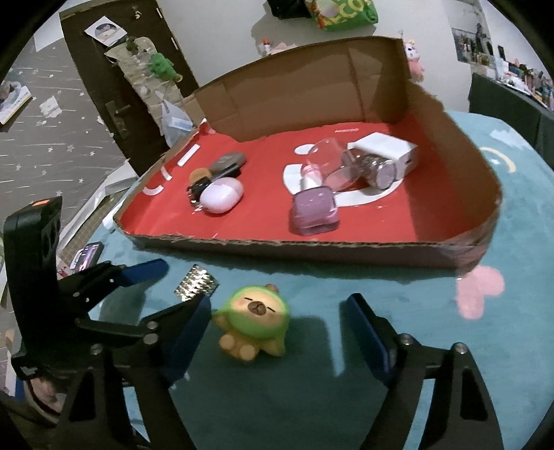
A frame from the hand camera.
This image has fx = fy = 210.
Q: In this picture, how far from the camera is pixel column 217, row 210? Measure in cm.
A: 21.7 centimetres
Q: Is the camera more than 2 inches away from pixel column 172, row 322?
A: yes
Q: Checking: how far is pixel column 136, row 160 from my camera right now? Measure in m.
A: 0.929 metres
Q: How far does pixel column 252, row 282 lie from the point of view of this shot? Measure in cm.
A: 16.1 centimetres
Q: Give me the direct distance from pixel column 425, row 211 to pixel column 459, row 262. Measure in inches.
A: 2.3 inches
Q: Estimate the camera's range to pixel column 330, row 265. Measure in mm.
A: 147 millimetres
